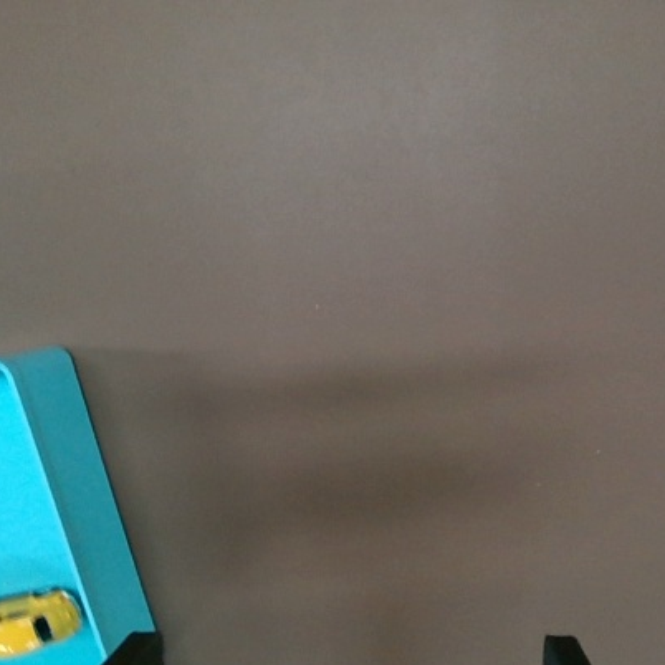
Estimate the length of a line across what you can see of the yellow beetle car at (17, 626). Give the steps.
Physical size ~ 4.9 cm
Edges: (12, 598), (24, 655)
Size in the image = sqrt((24 - 12)**2 + (655 - 598)**2) = 58 px
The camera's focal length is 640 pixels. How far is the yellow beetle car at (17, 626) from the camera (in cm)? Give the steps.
Distance from the camera = focal length * physical size / size in the image = 640 * 4.9 / 58 = 54.1 cm
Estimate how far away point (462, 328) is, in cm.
51.7
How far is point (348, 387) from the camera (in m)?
0.527
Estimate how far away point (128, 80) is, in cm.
45.8
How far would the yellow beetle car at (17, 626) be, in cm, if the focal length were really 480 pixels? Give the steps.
Distance from the camera = focal length * physical size / size in the image = 480 * 4.9 / 58 = 40.6 cm
